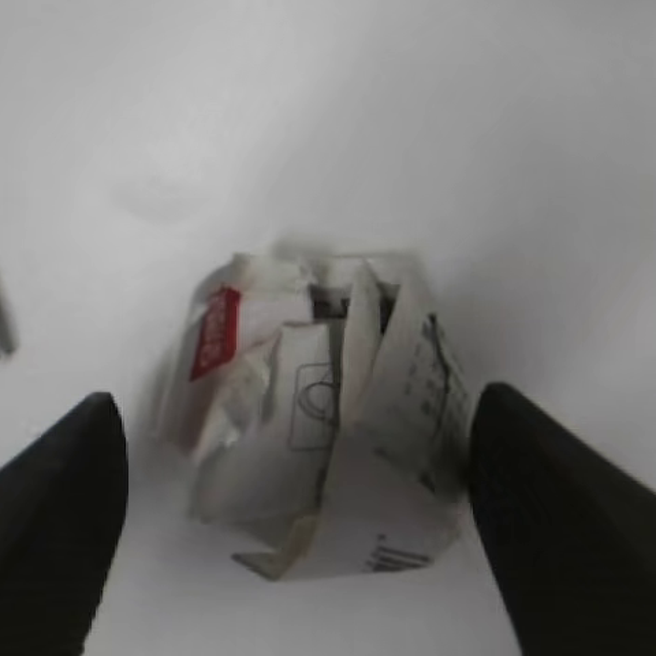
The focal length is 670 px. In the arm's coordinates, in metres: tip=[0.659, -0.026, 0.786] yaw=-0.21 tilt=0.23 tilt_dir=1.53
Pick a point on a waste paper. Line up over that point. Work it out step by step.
Waste paper: pixel (324, 412)
Where the gripper would land: (299, 443)
Offset right in the image: about 0.005 m
Offset up in the image: about 0.010 m
Image right, in the arm's axes = (cos(yaw), sin(yaw)) = (cos(-0.21), sin(-0.21)) = (0.978, -0.208)
Image up, in the arm's axes = (-sin(yaw), cos(yaw)) = (0.208, 0.978)
Move = offset right * image right + offset up * image up = 0.005 * (0.978, -0.208) + 0.010 * (0.208, 0.978) = (0.007, 0.009) m
Goal = tip + move = (0.659, -0.026) + (0.007, 0.009) = (0.666, -0.017) m
Length of the move = sqrt(0.007^2 + 0.009^2) = 0.011 m
Lined up before moving (within 0.02 m)? 0.011 < 0.02, so yes
